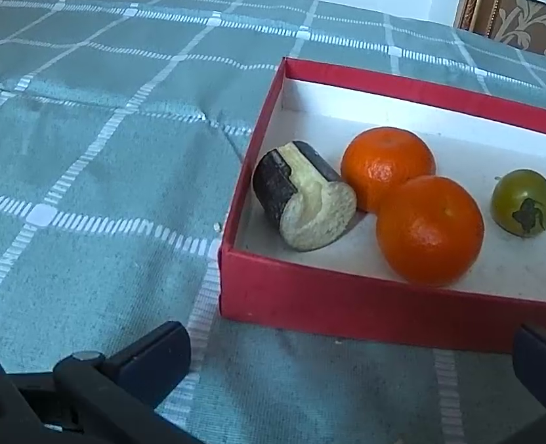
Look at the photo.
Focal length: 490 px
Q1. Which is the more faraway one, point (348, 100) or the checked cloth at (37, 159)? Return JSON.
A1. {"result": "point (348, 100)"}

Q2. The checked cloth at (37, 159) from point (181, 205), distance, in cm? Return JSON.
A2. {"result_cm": 9.0}

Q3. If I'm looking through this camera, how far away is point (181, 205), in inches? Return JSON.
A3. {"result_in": 8.8}

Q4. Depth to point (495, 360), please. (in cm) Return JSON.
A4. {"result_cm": 16.7}

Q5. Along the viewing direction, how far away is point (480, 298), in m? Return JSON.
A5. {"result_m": 0.148}

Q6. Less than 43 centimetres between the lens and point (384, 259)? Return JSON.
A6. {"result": true}

